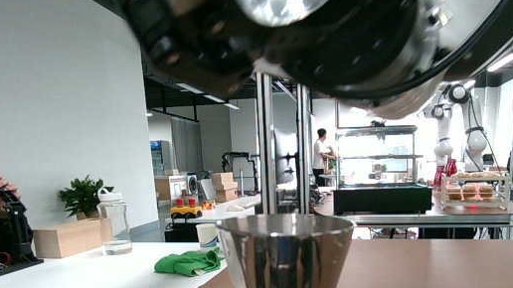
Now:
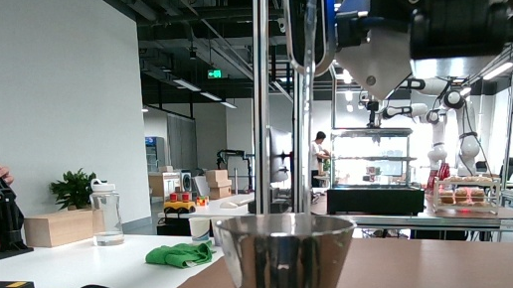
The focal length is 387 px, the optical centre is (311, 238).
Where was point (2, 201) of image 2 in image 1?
[11, 214]
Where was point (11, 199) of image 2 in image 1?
[20, 212]
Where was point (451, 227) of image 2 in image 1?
[460, 224]
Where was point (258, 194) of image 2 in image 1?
[265, 195]
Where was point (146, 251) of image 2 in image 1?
[155, 260]
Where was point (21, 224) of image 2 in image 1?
[30, 238]
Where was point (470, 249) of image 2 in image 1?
[481, 249]
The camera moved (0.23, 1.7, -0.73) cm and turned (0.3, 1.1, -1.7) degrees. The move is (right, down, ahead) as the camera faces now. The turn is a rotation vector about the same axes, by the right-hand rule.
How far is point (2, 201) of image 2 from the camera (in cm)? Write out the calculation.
Same point in image 1: (11, 214)
Lens distortion: small
With the camera's turn undone = (11, 214) rotated by (-0.3, -1.1, 1.7) degrees = (0, 207)
Shift in y = 207 - 201 = 6 px, too small to triangulate
Depth ≈ 109.1 cm
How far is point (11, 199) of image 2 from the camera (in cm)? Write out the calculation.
Same point in image 1: (20, 212)
Lens distortion: small
With the camera's turn undone = (20, 212) rotated by (-0.3, -1.1, 1.7) degrees = (9, 205)
Shift in y = 205 - 199 = 6 px, too small to triangulate
Depth ≈ 112.1 cm
